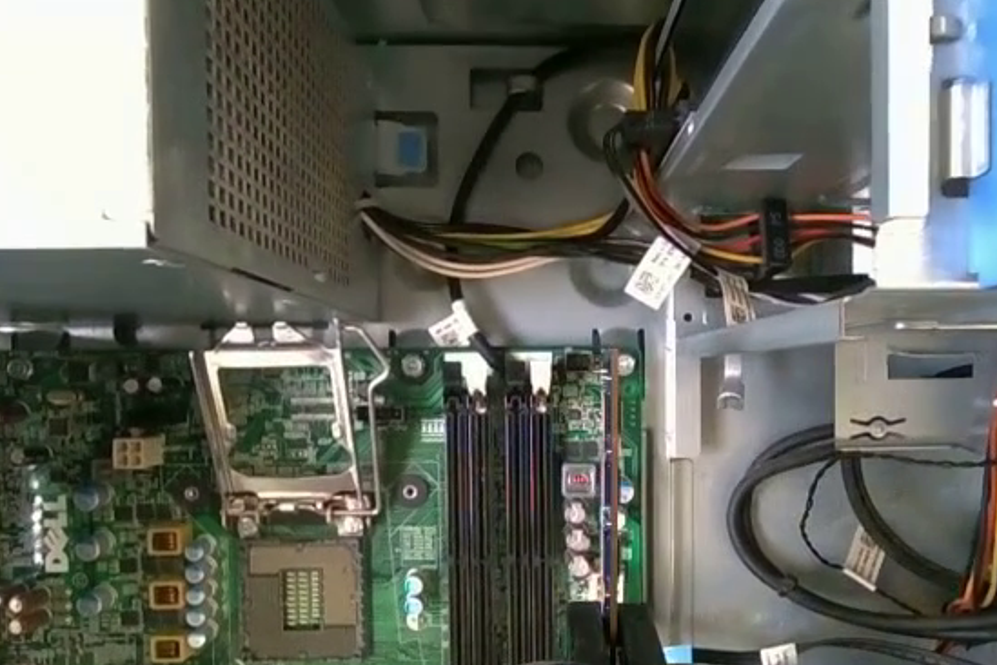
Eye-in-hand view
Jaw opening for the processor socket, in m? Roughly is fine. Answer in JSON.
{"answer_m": 0.04}
